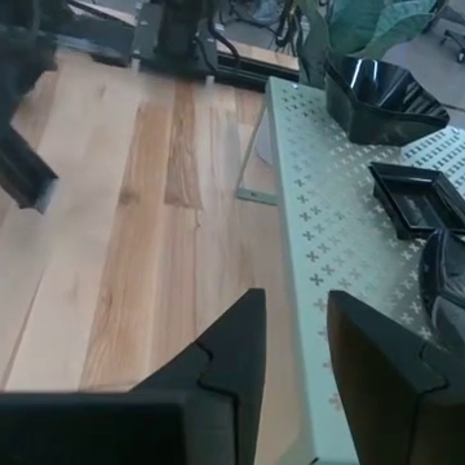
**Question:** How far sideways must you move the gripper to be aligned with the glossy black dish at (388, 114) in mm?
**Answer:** Maybe 83 millimetres right.

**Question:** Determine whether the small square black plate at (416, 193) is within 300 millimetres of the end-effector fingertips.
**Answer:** Yep.

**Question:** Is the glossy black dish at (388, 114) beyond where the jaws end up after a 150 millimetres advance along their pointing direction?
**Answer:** Yep.

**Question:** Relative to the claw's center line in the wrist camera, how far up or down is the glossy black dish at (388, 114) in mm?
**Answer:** Moving 31 millimetres up aligns it.

